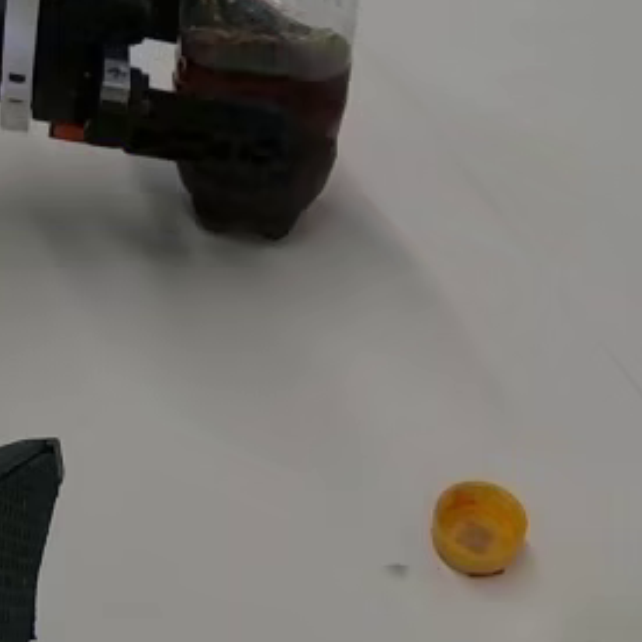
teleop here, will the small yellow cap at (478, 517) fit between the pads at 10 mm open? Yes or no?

No.

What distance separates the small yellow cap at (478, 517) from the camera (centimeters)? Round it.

30 cm.

